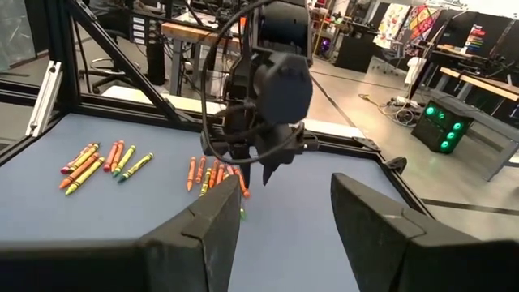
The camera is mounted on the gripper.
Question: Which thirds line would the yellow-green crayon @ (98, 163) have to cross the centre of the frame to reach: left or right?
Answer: Right.

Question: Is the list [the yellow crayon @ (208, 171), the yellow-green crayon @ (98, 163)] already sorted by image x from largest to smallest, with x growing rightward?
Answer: Yes.

